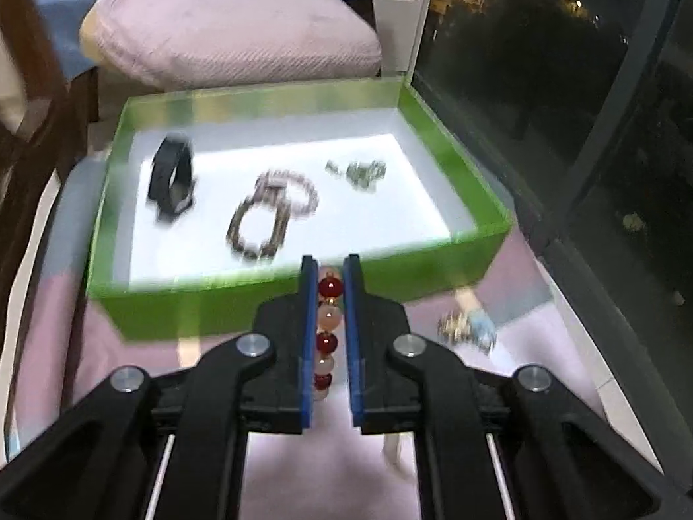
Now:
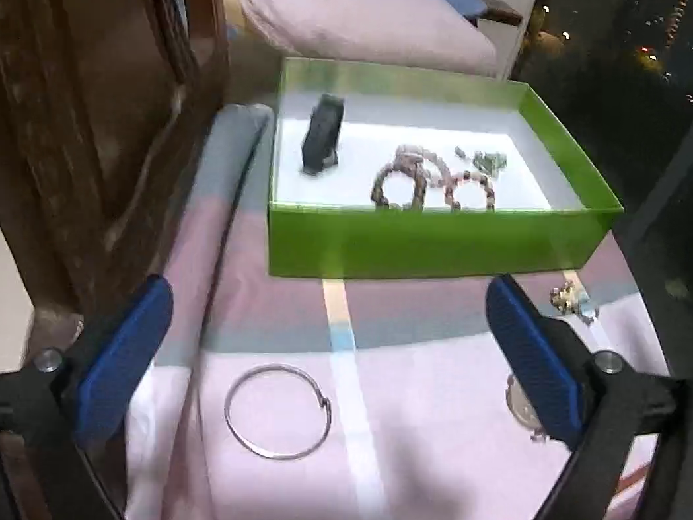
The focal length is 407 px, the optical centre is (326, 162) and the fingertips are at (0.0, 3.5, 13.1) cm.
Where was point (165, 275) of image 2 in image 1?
[22, 363]
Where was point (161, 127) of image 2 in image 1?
out of view
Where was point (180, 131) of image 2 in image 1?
[10, 216]
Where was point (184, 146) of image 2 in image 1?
[20, 228]
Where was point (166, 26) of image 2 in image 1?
out of view
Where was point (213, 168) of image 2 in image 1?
[64, 232]
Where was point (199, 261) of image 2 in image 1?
[50, 348]
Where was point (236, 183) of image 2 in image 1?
[86, 249]
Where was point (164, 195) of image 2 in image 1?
[1, 288]
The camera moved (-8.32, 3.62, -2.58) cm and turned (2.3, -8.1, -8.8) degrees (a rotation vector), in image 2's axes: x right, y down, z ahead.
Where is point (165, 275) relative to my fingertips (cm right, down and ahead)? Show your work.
Same point in image 1: (22, 363)
Lens distortion: too large to triangulate
Depth ≈ 22.3 cm
Right of the camera ≈ -9.7 cm
Down from the camera ≈ 6.8 cm
Offset = (right, down, depth) − fingertips = (-9.7, 6.8, 22.3) − (0.0, 3.5, 13.1) = (-9.7, 3.3, 9.2) cm
Between the fingers? no
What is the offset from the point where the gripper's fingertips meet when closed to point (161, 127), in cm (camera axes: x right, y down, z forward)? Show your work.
Same point in image 1: out of view, so can't triangulate
Depth ≈ 23.8 cm
Right of the camera ≈ -10.3 cm
Down from the camera ≈ -2.2 cm
Offset = (right, down, depth) − fingertips = (-10.3, -2.2, 23.8) − (0.0, 3.5, 13.1) = (-10.3, -5.7, 10.7) cm
Between the fingers? no
